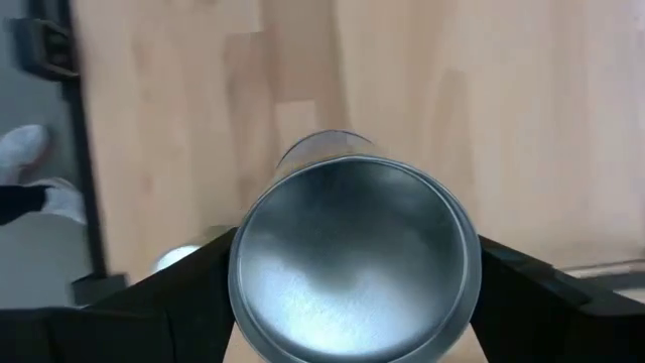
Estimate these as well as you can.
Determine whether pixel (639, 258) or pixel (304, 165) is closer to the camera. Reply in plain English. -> Pixel (304, 165), by the look of it.
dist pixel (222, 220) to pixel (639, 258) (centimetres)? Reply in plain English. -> Best guess: 35 cm.
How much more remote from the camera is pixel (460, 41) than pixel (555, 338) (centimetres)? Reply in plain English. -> My estimate is 15 cm.
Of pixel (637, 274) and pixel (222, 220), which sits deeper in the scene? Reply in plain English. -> Pixel (222, 220).
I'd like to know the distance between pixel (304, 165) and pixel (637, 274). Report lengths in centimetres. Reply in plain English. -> About 27 cm apart.
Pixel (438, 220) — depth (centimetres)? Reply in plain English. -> Maybe 8 cm.
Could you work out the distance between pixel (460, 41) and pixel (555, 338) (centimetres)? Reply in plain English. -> It comes to 19 cm.
